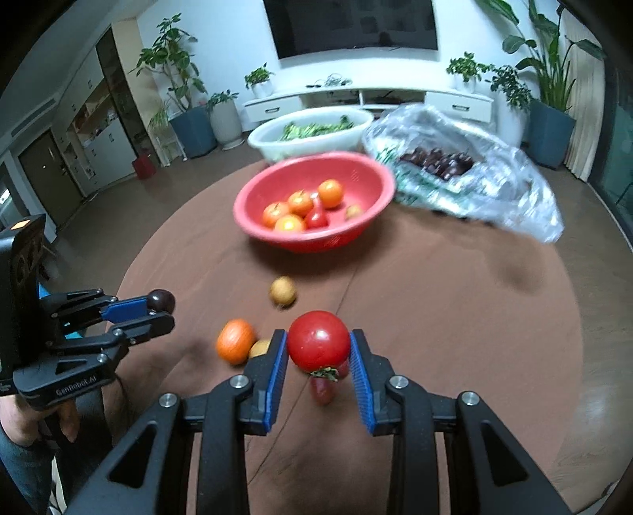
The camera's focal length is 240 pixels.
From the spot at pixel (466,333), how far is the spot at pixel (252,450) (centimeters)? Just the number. 21.3
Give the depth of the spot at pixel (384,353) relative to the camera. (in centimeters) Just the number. 19.4
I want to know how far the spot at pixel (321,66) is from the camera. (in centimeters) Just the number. 151.2
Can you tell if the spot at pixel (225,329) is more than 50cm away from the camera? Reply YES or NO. NO
